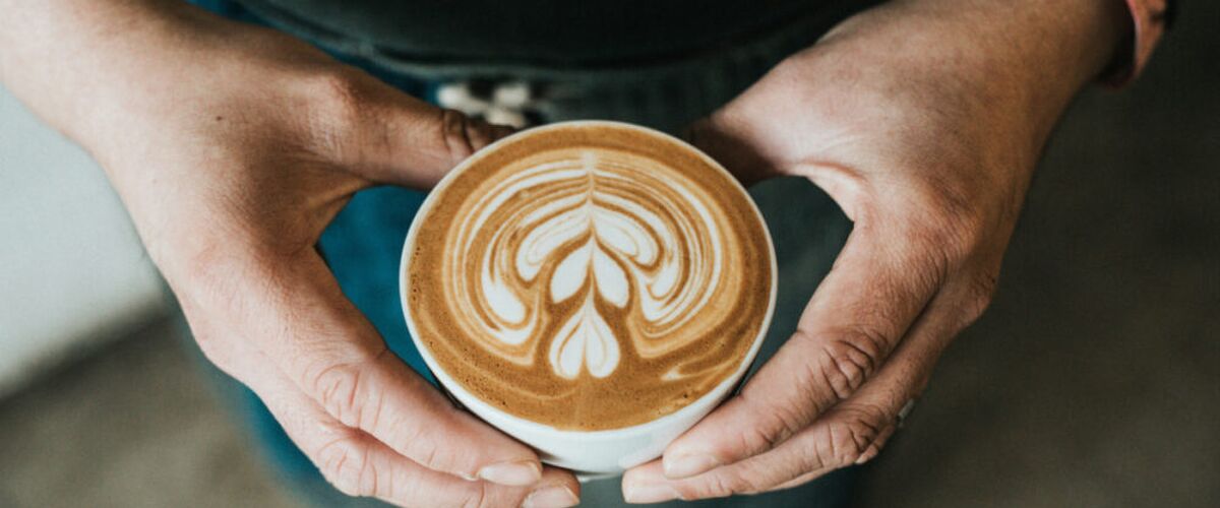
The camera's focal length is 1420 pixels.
**Question:** What's the range from the camera to the cup rim? Report lengths in centimetres.
**Answer:** 35.4 centimeters

**Question:** So how far away from us is the white ceramic cup in this picture? Report lengths in centimetres.
**Answer:** 35.8 centimeters

**Question:** Which is nearest the camera out of the point at (x=780, y=200) and the point at (x=430, y=291)?
**Answer:** The point at (x=430, y=291)

**Question:** Q: distance between the cup rim @ (x=544, y=427) and the point at (x=780, y=200)? Report lengths in centimetres.
**Answer:** 15.8 centimeters

